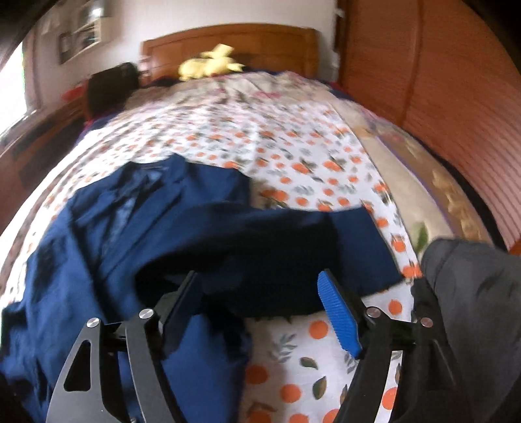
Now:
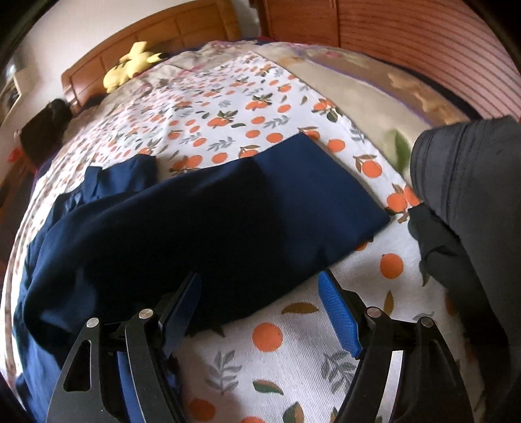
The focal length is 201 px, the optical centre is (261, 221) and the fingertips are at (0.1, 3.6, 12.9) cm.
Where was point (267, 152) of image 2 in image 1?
[339, 213]
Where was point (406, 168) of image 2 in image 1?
[421, 251]
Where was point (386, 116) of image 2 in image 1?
[420, 210]
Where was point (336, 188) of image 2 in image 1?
[376, 252]
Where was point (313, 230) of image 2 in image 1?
[358, 273]
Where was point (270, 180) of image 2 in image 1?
[339, 234]
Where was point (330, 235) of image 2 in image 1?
[365, 279]
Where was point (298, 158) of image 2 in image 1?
[358, 225]
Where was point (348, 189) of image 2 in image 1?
[382, 254]
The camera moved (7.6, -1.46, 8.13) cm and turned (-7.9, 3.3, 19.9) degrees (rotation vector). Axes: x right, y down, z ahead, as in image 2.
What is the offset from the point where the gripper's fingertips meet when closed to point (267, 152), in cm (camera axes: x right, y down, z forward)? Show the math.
In image 1: (339, 213)
Lens distortion: too large to triangulate
Depth by eye ≈ 20.0 cm
Right of the camera ≈ 0.7 cm
Down from the camera ≈ -7.2 cm
Offset = (right, down, depth) − fingertips = (0.7, -7.2, 20.0) − (0.1, 3.6, 12.9) = (0.6, -10.8, 7.1) cm
Between the fingers? no
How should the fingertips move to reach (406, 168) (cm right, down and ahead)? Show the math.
In image 1: (421, 251)
Lens distortion: too large to triangulate
Depth by eye ≈ 15.6 cm
Right of the camera ≈ 14.5 cm
Down from the camera ≈ -5.3 cm
Offset = (right, down, depth) − fingertips = (14.5, -5.3, 15.6) − (0.1, 3.6, 12.9) = (14.4, -8.9, 2.7) cm
Between the fingers? no
